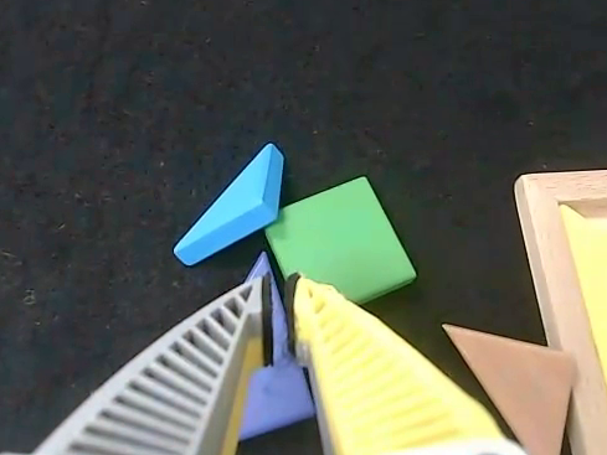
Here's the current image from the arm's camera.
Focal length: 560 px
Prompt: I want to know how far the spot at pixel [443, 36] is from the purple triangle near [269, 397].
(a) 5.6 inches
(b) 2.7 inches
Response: (a) 5.6 inches

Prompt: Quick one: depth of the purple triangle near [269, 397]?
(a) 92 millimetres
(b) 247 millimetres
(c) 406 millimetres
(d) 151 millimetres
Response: (d) 151 millimetres

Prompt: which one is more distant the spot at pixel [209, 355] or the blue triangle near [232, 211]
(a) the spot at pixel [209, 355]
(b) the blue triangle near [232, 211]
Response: (b) the blue triangle near [232, 211]

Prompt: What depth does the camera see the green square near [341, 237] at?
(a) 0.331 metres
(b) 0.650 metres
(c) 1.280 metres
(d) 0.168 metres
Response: (d) 0.168 metres

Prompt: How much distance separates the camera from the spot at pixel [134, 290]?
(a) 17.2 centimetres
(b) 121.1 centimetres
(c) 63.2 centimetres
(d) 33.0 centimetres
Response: (a) 17.2 centimetres

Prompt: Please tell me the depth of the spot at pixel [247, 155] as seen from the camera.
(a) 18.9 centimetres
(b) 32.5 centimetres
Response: (a) 18.9 centimetres

